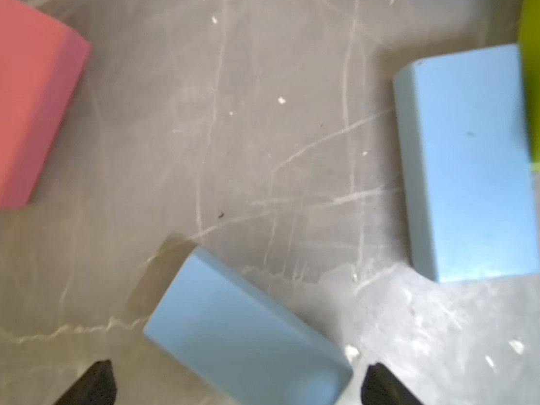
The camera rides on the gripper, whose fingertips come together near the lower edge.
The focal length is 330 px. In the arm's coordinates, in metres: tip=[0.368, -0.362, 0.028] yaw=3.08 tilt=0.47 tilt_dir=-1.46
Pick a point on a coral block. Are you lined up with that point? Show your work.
Coral block: at (5, 101)
Going straight down, the gripper lands at: (232, 376)
Offset right in the image ≈ -0.070 m
Offset up in the image ≈ 0.078 m
Image right, in the arm's axes = (cos(yaw), sin(yaw)) = (cos(3.08), sin(3.08)) = (-0.998, 0.062)
Image up, in the arm's axes = (-sin(yaw), cos(yaw)) = (-0.062, -0.998)
Move = offset right * image right + offset up * image up = -0.070 * (-0.998, 0.062) + 0.078 * (-0.062, -0.998) = (0.065, -0.082) m
Goal = tip + move = (0.368, -0.362) + (0.065, -0.082) = (0.433, -0.444) m
Distance to move = sqrt(0.065^2 + (-0.082)^2) = 0.105 m
Lined up (within 0.02 m)? 0.105 >= 0.02, so no
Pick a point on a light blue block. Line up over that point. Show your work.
Light blue block: at (246, 343)
Going straight down, the gripper lands at: (232, 376)
Offset right in the image ≈ 0.004 m
Offset up in the image ≈ 0.009 m
Image right, in the arm's axes = (cos(yaw), sin(yaw)) = (cos(3.08), sin(3.08)) = (-0.998, 0.062)
Image up, in the arm's axes = (-sin(yaw), cos(yaw)) = (-0.062, -0.998)
Move = offset right * image right + offset up * image up = 0.004 * (-0.998, 0.062) + 0.009 * (-0.062, -0.998) = (-0.005, -0.009) m
Goal = tip + move = (0.368, -0.362) + (-0.005, -0.009) = (0.363, -0.371) m
Distance to move = sqrt((-0.005)^2 + (-0.009)^2) = 0.010 m
Already lined up (within 0.02 m)? 0.010 < 0.02, so yes
